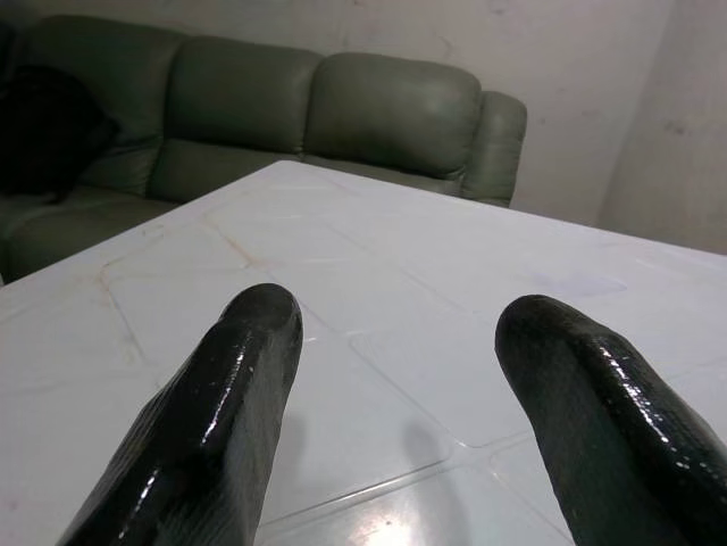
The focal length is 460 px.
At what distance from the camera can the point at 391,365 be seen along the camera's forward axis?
30.1cm

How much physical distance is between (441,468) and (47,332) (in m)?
0.241

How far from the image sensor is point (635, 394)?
0.064m

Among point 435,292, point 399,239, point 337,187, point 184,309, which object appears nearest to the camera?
point 184,309

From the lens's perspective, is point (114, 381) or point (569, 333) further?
point (114, 381)

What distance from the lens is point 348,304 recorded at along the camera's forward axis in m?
0.367

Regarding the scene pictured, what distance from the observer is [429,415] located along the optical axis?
262mm

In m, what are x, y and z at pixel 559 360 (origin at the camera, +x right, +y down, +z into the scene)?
(0.032, 0.015, 0.078)

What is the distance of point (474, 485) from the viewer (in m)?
0.222

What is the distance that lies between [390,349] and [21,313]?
23.7 cm

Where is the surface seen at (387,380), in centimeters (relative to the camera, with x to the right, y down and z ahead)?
(1.2, 6.8, 28.5)

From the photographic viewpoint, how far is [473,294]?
0.422m

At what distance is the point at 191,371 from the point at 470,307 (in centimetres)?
34.4

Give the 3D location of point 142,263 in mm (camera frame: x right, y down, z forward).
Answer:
(-184, -6, 375)

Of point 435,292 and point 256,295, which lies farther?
point 435,292

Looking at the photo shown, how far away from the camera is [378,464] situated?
0.225 m

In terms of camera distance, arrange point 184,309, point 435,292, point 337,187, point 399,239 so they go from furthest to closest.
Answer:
point 337,187, point 399,239, point 435,292, point 184,309

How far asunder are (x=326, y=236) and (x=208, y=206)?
5.63 inches

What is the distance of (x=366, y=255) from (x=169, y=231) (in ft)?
0.627

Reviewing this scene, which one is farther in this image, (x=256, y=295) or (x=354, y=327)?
(x=354, y=327)

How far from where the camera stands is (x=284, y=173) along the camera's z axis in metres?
0.797

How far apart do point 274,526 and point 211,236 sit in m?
0.318

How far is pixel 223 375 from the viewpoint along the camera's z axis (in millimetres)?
66
